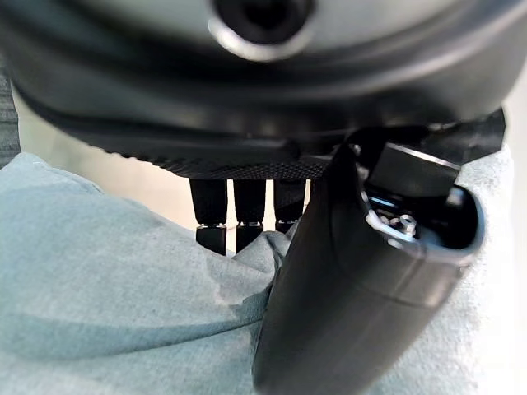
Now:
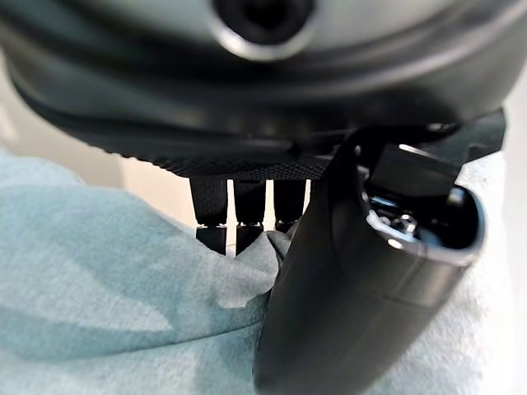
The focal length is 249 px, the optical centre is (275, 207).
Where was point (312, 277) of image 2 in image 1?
on the gripper
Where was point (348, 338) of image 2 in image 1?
on the gripper
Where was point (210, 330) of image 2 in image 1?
moved
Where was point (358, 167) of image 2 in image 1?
on the gripper
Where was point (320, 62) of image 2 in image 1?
on the gripper
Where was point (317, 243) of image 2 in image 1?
on the gripper
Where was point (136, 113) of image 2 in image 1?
on the gripper
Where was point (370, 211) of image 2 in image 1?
on the gripper
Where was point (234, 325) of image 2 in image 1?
moved
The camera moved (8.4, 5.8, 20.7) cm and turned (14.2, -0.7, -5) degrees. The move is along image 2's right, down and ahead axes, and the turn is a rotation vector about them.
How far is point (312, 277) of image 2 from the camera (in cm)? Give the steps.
In image 1: it moves with the camera, so can't triangulate
Depth ≈ 7.0 cm
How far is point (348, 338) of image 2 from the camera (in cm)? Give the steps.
In image 1: it moves with the camera, so can't triangulate
Depth ≈ 6.8 cm
